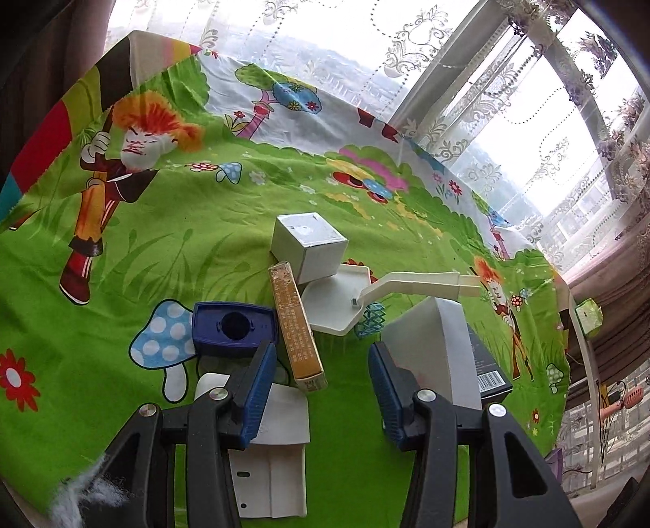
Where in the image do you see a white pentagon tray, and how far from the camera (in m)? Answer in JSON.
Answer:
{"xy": [333, 305], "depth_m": 0.180}

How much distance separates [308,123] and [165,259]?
341 millimetres

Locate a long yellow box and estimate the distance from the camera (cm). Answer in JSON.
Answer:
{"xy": [299, 325], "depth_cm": 13.5}

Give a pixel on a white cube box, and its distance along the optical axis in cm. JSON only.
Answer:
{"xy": [309, 244], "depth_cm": 16.9}

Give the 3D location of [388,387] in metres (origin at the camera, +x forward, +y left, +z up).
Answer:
(0.084, -0.025, -0.039)

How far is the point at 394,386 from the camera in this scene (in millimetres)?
82

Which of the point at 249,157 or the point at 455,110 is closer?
the point at 249,157

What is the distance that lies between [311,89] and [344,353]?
0.46m

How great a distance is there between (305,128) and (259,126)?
0.09 meters

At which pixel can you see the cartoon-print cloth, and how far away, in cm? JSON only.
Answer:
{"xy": [122, 252], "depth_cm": 14.2}

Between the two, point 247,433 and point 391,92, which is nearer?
point 247,433

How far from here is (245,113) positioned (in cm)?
29.7

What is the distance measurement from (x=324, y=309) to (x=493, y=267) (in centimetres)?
47.1

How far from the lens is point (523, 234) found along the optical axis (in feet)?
1.79

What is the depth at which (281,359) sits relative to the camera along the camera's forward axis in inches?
6.27

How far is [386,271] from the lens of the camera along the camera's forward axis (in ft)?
0.86

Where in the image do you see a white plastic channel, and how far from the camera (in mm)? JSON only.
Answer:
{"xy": [272, 455], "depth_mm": 113}

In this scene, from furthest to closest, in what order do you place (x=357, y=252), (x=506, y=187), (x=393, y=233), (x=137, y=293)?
(x=506, y=187), (x=393, y=233), (x=357, y=252), (x=137, y=293)

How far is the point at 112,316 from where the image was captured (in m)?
0.12

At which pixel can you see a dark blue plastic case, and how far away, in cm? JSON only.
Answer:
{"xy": [234, 329], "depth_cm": 13.3}

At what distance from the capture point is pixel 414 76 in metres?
0.36

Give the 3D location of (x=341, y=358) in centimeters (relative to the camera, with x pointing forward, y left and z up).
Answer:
(18.0, -1.6, -5.7)

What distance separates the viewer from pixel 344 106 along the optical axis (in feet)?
1.32
